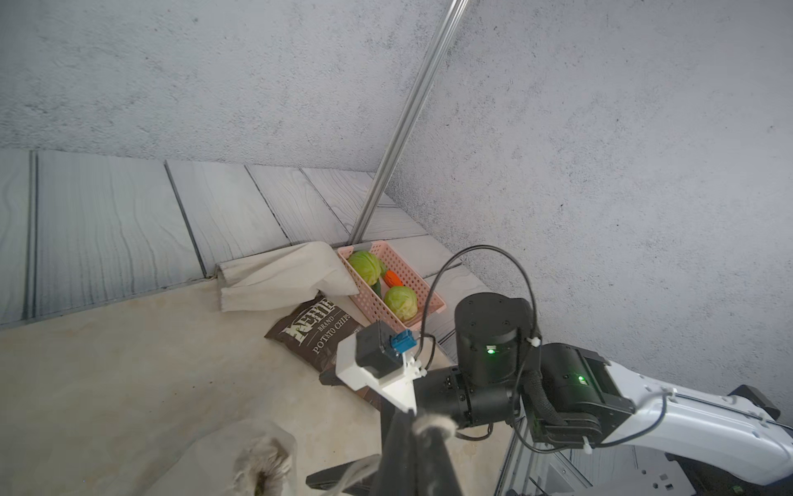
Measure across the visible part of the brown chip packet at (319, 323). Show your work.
Actual size ≈ 13.6 cm
Edges: (297, 355), (334, 303)
Size in the image = sqrt((334 - 297)^2 + (355 - 303)^2) = 64 px
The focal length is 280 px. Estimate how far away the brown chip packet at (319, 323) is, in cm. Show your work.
Depth = focal length * actual size / size in the image = 280 * 13.6 / 64 = 59.5 cm
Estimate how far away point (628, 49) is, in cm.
53.0
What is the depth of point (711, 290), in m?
0.53
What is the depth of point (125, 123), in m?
0.38
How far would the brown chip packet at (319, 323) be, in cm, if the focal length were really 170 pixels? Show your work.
Depth = focal length * actual size / size in the image = 170 * 13.6 / 64 = 36.1 cm
